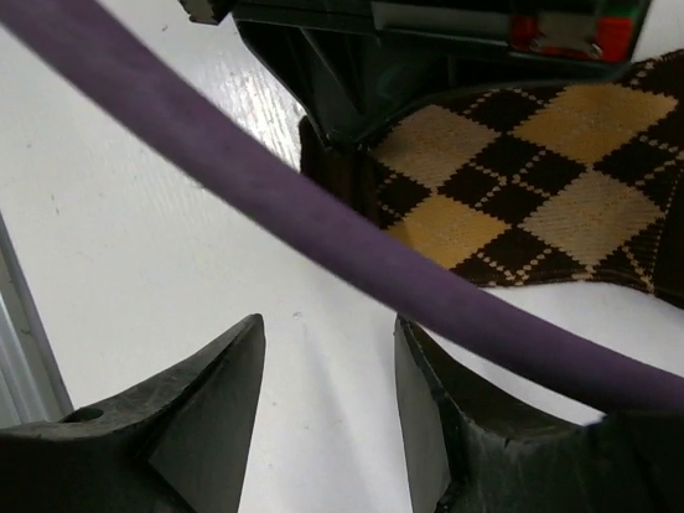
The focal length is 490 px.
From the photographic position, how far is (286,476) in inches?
9.22

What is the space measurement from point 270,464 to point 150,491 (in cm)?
18.3

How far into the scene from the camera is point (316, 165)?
0.207 m

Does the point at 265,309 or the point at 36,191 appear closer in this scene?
the point at 265,309

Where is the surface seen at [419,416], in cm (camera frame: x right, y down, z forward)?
(1.6, 3.2, 9.7)

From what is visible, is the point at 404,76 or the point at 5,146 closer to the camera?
the point at 404,76

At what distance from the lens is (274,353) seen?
23.1 cm

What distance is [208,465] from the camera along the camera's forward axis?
93 millimetres

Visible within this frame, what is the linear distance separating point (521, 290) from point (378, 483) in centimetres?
11.1

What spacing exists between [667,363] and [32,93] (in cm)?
32.2

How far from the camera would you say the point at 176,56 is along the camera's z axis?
0.231 metres

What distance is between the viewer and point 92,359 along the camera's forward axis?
253mm

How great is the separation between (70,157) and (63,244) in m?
0.045

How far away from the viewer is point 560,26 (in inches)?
3.32

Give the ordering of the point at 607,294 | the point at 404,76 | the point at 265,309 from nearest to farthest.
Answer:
1. the point at 404,76
2. the point at 607,294
3. the point at 265,309

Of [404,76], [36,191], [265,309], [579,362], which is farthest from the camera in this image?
[36,191]

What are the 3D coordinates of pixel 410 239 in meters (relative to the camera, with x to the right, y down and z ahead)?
(0.029, -0.007, 0.204)

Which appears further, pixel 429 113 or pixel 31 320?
pixel 31 320

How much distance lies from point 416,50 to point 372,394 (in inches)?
6.29

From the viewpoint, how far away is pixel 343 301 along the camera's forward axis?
8.74 inches

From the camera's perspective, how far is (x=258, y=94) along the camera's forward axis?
0.224 metres

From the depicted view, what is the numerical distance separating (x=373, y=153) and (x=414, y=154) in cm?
1.7

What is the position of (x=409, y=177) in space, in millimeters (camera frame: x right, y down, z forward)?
(28, -32, 202)
